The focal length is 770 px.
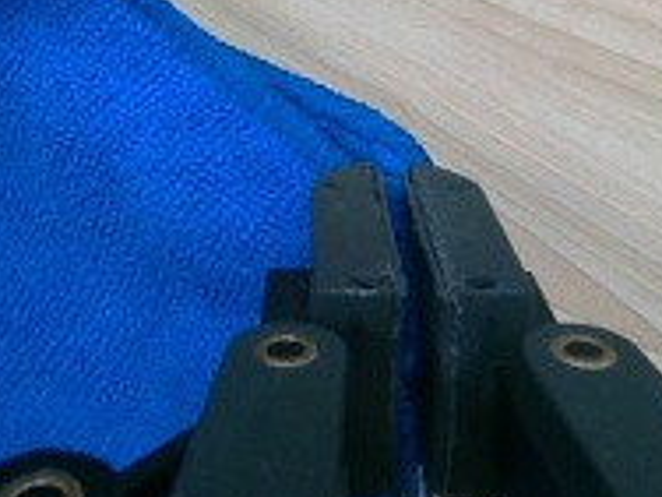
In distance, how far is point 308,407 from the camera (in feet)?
0.21

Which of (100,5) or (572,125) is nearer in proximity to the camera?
(100,5)

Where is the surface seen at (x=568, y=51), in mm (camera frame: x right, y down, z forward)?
(66, -55, 210)

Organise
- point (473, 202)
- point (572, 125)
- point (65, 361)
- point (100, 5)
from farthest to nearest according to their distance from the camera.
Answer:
1. point (572, 125)
2. point (65, 361)
3. point (100, 5)
4. point (473, 202)

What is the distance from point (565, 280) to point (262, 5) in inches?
4.59

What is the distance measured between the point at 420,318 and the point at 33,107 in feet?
0.25

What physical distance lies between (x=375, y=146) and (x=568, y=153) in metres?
0.10

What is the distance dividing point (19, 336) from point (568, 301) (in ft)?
0.39

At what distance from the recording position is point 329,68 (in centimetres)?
21.0

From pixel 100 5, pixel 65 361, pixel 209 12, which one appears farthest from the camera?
pixel 209 12

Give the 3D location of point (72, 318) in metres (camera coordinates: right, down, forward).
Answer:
(-0.045, 0.012, 0.136)

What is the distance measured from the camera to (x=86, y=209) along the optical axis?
124mm

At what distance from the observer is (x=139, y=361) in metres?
0.13

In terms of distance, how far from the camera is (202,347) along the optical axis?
12.4 cm

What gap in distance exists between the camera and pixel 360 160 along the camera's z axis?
10.2 centimetres

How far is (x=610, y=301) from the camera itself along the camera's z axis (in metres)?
0.18

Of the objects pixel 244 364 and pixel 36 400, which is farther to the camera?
pixel 36 400

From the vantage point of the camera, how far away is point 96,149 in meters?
0.12

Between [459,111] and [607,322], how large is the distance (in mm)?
66

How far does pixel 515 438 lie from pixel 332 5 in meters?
0.17

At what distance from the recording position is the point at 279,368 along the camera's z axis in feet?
0.22

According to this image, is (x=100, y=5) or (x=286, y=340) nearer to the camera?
(x=286, y=340)

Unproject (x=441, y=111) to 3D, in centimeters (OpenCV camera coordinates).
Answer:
(3.0, -3.7, 20.3)
